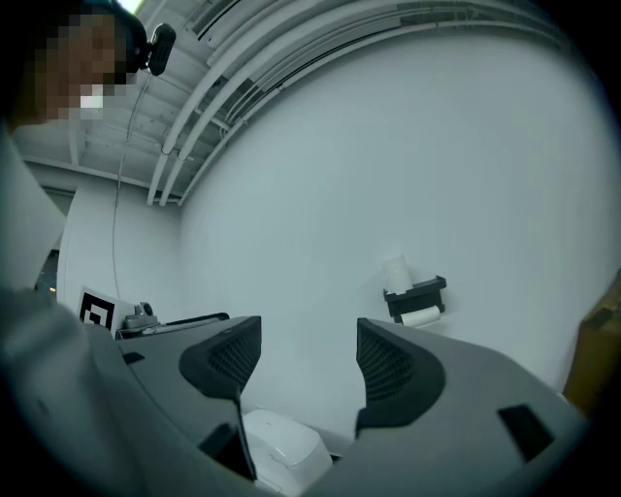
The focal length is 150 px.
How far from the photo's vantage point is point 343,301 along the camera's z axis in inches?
20.61

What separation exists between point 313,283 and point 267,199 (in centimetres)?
52.9

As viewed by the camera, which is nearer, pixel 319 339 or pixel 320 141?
pixel 319 339

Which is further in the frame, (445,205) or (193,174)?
(193,174)

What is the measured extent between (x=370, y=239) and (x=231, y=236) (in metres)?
0.872

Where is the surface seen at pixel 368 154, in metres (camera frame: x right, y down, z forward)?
(0.239, -0.380, 0.535)

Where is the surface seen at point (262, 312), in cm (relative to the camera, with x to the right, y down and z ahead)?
(-25.9, 35.5, 71.8)

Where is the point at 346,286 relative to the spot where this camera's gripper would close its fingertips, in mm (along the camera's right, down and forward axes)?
(139, 101, 419)

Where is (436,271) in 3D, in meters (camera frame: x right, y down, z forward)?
(0.405, 0.084, 0.387)

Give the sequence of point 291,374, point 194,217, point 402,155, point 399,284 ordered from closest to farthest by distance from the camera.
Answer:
point 399,284
point 402,155
point 291,374
point 194,217

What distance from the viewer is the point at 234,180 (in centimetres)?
101.9

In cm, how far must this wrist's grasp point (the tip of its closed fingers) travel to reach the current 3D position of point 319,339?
55.8

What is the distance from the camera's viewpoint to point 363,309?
486 mm

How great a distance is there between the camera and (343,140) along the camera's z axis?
599 mm

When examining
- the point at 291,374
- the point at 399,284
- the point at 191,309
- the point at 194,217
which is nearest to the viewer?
the point at 399,284

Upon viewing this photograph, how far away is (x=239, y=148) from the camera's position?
1.078 meters

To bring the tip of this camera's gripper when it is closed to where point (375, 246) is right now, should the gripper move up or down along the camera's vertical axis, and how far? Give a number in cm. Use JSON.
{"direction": "up", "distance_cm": 5.0}

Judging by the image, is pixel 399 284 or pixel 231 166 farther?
pixel 231 166

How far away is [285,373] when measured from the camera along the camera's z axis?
23.85 inches

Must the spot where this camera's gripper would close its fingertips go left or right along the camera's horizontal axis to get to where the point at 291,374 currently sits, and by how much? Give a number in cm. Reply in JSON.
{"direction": "left", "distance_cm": 9.1}

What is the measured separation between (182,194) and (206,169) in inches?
30.79

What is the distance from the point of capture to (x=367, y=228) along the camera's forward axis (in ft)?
1.686

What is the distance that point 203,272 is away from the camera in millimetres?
1132

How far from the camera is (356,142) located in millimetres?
565

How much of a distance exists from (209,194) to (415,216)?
5.418 feet

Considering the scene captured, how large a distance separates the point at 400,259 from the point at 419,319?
17.5 centimetres

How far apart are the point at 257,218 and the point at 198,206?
3.779ft
